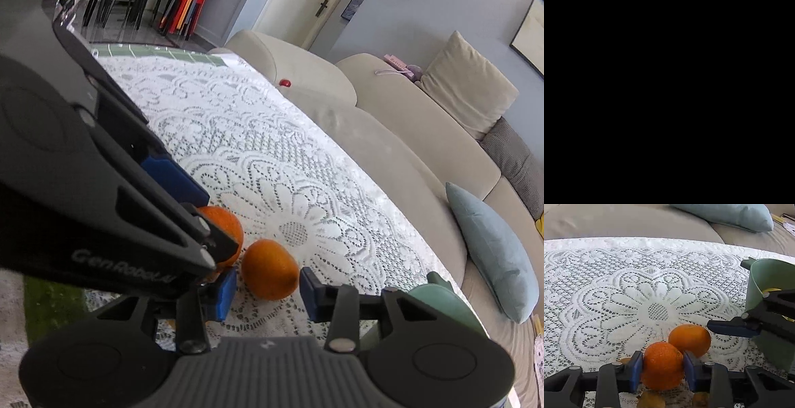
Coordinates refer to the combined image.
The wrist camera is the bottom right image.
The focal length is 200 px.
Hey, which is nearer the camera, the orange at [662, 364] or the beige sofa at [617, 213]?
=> The orange
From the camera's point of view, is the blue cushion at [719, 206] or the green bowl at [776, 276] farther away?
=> The blue cushion
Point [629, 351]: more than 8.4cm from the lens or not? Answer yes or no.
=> Yes
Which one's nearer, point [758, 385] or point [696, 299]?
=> Point [758, 385]
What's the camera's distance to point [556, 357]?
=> Around 18.6cm
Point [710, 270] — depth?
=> Around 38.4cm
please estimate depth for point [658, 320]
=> Around 25.4cm
